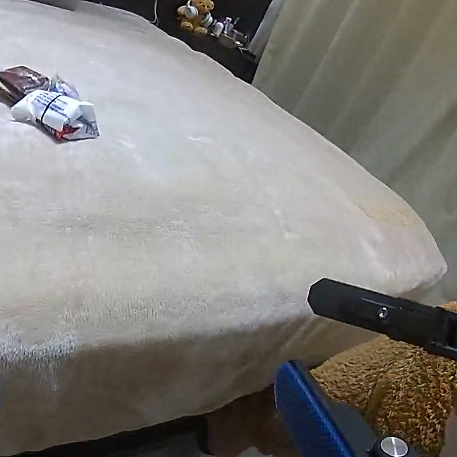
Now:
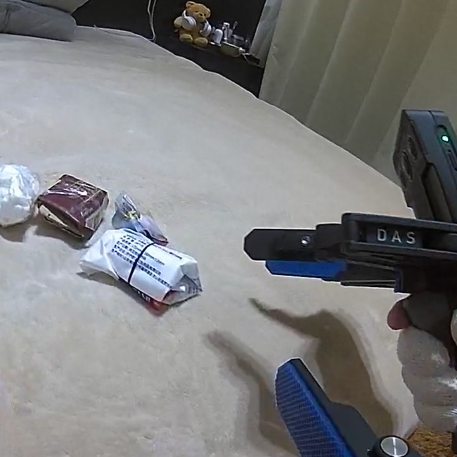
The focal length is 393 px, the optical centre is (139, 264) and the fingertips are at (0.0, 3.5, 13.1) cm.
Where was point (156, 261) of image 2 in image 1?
[62, 102]
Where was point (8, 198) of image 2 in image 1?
out of view
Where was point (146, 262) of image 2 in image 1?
[55, 104]
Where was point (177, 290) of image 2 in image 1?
[75, 126]
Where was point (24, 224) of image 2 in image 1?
out of view
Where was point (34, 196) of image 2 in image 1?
out of view
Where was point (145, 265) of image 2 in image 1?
[54, 106]
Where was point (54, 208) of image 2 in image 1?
[4, 80]
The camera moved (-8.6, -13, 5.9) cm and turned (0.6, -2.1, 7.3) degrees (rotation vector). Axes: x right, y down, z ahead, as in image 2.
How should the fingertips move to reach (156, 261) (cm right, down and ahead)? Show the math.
Match in image 1: (62, 102)
Lens distortion: too large to triangulate
Depth by eye: about 27.4 cm
Right of the camera = (x - centre x) * depth / focal length = (156 - 139) * 27.4 / 393 = 1.2 cm
Down from the camera = (y - centre y) * depth / focal length = (261 - 264) * 27.4 / 393 = -0.2 cm
Offset = (right, down, depth) - fingertips = (1.2, -0.2, 27.4) - (0.0, 3.5, 13.1) = (1.2, -3.7, 14.3) cm
Would closing now pinch that exact spot? no
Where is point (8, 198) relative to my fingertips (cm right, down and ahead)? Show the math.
Match in image 1: out of view, so can't triangulate
Depth by eye: about 30.4 cm
Right of the camera: about -10.7 cm
Down from the camera: about -5.4 cm
Offset = (right, down, depth) - fingertips = (-10.7, -5.4, 30.4) - (0.0, 3.5, 13.1) = (-10.7, -8.9, 17.3) cm
Would closing now pinch that exact spot? no
